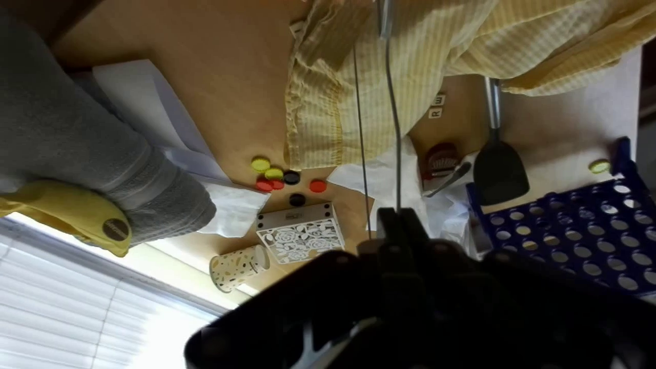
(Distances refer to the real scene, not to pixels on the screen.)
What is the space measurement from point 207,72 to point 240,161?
0.562 feet

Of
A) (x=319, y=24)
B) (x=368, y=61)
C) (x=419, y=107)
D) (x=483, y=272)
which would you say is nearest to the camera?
(x=483, y=272)

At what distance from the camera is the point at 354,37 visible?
15.85 inches

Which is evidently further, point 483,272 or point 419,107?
point 419,107

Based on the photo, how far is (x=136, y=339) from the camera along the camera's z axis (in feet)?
2.377

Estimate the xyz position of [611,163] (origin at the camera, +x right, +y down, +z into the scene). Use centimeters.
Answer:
(50.5, -4.2, 67.7)

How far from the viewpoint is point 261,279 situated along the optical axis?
37.45 inches

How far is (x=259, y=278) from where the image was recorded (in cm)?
94.2

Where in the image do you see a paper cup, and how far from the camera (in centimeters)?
(239,266), 78.6 centimeters

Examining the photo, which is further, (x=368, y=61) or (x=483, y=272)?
(x=368, y=61)

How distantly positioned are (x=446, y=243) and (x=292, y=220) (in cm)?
59.5

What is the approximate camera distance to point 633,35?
0.441 meters

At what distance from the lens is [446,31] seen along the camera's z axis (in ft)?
1.203

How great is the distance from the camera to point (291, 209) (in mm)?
725

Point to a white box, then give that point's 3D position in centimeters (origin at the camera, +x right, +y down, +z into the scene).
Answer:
(302, 235), at (-5.6, 9.6, 74.4)

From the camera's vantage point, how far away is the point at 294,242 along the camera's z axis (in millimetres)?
759

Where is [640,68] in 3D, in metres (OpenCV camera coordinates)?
(0.439, -0.167, 0.534)

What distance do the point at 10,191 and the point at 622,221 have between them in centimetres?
92.7

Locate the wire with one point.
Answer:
(394,113)

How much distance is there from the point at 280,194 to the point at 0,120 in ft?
1.306
